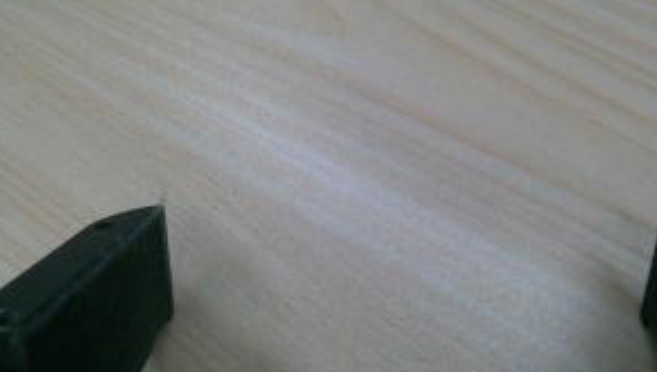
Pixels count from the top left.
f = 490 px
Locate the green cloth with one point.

I don't see the green cloth anywhere in the frame.

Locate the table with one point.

(388, 87)

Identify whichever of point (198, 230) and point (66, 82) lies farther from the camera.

Point (66, 82)

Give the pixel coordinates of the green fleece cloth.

This image doesn't seem to have a green fleece cloth in it.

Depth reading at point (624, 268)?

10 cm

